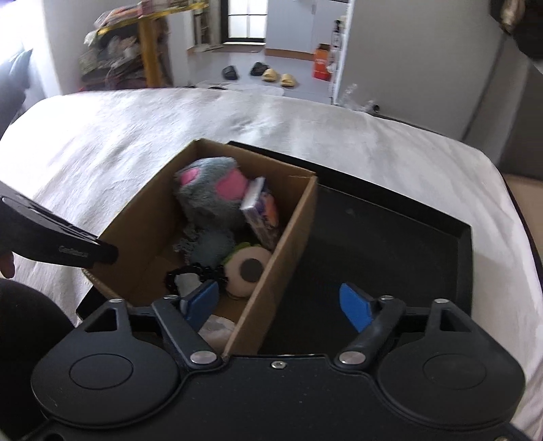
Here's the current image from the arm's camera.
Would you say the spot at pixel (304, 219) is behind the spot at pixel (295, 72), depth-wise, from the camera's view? no
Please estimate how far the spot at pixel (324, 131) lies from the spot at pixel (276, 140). 0.106 metres
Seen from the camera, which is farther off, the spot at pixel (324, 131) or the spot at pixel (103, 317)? the spot at pixel (324, 131)
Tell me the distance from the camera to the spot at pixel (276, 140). 0.443 metres
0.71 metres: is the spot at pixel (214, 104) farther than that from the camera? no
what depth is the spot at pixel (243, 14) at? 2.098 metres
